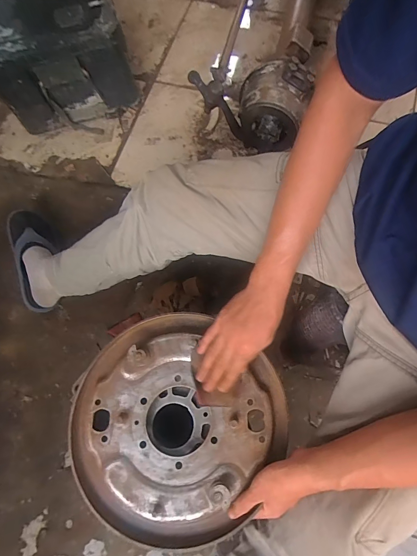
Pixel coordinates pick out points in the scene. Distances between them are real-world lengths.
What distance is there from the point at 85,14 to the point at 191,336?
84.0 centimetres

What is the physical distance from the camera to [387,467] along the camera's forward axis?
0.977 feet

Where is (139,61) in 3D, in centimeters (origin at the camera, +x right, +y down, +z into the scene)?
(-21.9, -70.5, 106.3)

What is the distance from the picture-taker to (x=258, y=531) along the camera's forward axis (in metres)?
0.447

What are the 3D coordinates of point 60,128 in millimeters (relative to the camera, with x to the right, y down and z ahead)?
(-434, -443, 980)

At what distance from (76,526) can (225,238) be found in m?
0.650

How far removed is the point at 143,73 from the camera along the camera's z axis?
1063mm

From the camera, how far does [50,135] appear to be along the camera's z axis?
0.987 metres

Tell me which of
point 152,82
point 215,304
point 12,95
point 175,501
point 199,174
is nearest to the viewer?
point 175,501

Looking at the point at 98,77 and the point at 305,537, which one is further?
the point at 98,77

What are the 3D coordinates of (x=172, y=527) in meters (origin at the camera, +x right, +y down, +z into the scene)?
(-0.045, 0.331, 0.415)

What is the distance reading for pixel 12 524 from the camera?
652 millimetres

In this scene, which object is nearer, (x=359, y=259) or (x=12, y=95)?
(x=359, y=259)

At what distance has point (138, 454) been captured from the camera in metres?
0.438

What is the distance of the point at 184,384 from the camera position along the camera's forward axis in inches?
18.24

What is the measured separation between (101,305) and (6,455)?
14.50 inches

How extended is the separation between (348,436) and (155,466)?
0.844 ft

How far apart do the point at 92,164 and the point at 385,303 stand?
0.895m

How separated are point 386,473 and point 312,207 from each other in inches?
11.44

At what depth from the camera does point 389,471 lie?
29.7cm

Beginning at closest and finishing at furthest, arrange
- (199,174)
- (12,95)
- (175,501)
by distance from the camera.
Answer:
(175,501)
(199,174)
(12,95)

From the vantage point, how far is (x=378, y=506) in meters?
0.324
